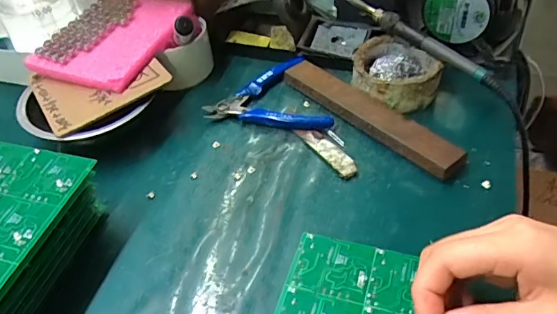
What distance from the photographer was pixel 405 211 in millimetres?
357

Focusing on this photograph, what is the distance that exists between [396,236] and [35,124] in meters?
0.325

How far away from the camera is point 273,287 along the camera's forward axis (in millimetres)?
323

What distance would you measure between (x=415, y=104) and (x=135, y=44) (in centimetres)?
27.9

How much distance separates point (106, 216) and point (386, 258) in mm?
223

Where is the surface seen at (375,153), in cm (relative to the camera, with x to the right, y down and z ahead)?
(8.5, -0.3, 41.4)

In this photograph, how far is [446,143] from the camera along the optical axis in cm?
39.0

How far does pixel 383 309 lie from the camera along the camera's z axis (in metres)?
0.296

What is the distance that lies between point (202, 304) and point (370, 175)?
17.3 cm

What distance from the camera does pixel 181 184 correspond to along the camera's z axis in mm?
405

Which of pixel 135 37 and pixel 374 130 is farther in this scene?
pixel 135 37

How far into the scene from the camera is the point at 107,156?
1.366 feet

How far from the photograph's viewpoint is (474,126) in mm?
441

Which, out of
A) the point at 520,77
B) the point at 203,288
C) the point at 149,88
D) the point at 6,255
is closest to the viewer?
the point at 6,255

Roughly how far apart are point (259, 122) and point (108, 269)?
189 millimetres

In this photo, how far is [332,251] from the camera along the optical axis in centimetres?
33.0

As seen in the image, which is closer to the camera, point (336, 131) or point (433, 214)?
point (433, 214)

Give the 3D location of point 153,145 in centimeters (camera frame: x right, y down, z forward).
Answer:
(-11.9, -1.1, 44.2)

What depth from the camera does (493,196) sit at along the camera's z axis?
1.183ft

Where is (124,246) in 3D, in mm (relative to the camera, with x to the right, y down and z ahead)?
(-120, 69, 362)

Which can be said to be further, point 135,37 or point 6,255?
point 135,37

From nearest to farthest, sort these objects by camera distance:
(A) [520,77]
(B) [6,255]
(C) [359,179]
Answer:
(B) [6,255] < (C) [359,179] < (A) [520,77]

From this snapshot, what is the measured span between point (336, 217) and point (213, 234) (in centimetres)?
9.7
